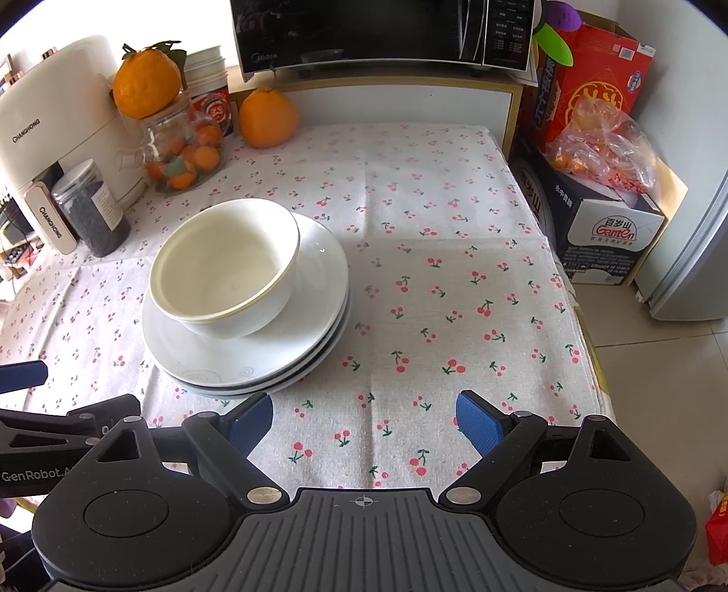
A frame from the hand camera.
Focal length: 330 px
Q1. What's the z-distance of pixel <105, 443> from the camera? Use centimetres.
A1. That's 6.0 centimetres.

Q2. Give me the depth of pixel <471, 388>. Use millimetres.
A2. The depth is 242 millimetres.

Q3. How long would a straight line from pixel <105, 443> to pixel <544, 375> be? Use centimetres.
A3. Straight line: 27.5 centimetres.

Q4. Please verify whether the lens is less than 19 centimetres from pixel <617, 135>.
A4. No

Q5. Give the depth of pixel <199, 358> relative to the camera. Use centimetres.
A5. Roughly 22.7 centimetres.

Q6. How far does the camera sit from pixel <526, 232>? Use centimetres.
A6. 33.6 centimetres.

